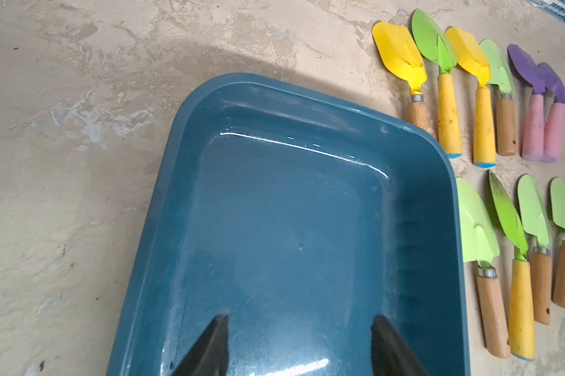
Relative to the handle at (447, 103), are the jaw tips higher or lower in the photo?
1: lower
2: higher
1
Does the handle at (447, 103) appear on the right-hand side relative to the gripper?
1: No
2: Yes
2
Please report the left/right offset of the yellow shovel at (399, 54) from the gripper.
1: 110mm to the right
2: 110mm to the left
1
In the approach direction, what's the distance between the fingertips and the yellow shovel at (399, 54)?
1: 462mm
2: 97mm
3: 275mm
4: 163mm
3
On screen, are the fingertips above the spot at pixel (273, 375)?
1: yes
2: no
1
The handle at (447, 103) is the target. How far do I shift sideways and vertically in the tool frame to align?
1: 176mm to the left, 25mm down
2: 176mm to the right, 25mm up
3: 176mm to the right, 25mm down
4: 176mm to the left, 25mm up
3
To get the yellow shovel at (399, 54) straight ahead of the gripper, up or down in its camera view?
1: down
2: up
2
